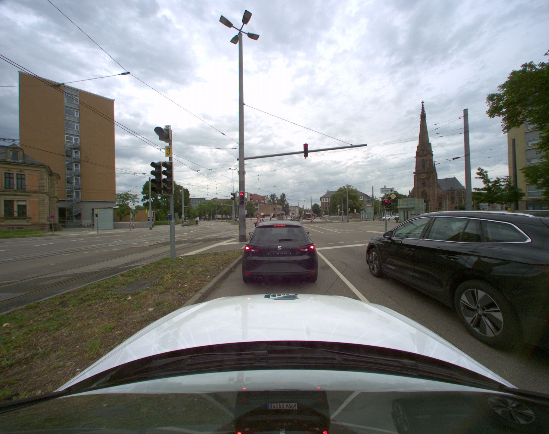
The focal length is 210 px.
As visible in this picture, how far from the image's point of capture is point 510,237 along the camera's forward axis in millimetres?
2335

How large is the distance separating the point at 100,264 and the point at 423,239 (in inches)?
397

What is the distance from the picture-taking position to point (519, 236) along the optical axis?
226 centimetres

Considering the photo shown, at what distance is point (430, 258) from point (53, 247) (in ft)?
67.2

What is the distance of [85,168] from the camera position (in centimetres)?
5755

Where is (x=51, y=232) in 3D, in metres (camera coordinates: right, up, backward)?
(-38.35, -2.83, -34.73)

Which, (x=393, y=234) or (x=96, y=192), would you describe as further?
(x=96, y=192)

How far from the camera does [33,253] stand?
11.4m

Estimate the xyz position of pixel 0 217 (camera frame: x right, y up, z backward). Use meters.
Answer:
(-41.36, -0.25, -30.62)

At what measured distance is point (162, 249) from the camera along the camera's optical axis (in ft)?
37.1

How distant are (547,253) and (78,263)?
12.0 metres

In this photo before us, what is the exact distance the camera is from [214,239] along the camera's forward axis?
51.8 ft

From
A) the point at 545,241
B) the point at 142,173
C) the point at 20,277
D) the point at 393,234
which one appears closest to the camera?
the point at 545,241

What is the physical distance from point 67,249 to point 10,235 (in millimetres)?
28541

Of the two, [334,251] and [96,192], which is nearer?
[334,251]

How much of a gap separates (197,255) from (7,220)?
146 ft

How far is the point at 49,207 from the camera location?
38.7 m

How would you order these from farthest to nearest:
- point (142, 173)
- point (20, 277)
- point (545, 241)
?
point (142, 173) → point (20, 277) → point (545, 241)

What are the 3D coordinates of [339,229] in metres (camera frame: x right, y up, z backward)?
(7.69, -1.67, -25.65)

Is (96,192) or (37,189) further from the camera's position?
(96,192)

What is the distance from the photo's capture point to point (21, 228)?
1260 inches

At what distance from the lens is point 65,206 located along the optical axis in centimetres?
5483

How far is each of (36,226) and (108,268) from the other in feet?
138
